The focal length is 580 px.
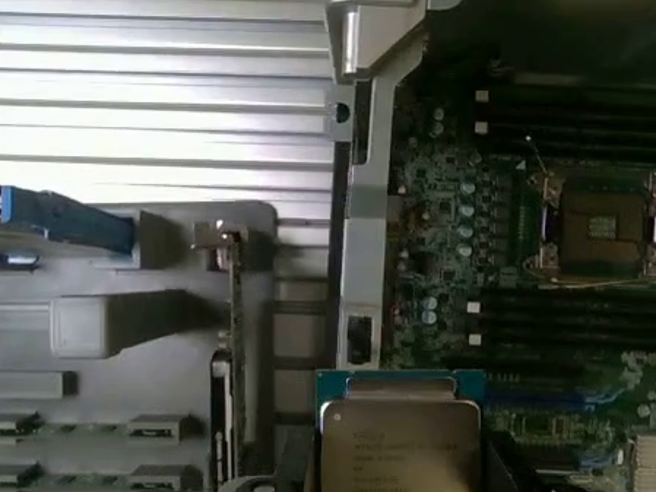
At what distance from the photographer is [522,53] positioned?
1.096 ft

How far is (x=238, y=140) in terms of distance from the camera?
41.7 cm

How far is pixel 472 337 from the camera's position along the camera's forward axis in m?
0.370

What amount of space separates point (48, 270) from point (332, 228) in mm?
203

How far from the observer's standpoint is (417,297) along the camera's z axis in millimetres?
381

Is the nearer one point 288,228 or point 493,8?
point 493,8

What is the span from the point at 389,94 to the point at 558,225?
18.5 cm

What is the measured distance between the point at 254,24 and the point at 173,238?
0.164m

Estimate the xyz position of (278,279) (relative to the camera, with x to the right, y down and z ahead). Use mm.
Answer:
(-35, 24, 410)

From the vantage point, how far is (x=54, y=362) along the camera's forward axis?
40.3cm

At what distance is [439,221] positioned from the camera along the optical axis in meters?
0.383

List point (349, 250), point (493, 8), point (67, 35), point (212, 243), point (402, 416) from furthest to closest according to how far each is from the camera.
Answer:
1. point (67, 35)
2. point (212, 243)
3. point (493, 8)
4. point (349, 250)
5. point (402, 416)

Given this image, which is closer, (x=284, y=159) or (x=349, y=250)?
(x=349, y=250)

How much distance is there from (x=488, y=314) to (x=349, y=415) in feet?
0.853

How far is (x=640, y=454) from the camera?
36.2cm

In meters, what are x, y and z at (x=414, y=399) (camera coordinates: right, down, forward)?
(0.021, 0.037, 0.135)

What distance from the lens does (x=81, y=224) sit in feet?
1.010

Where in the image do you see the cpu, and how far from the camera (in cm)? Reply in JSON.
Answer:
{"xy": [399, 469], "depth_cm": 13.2}
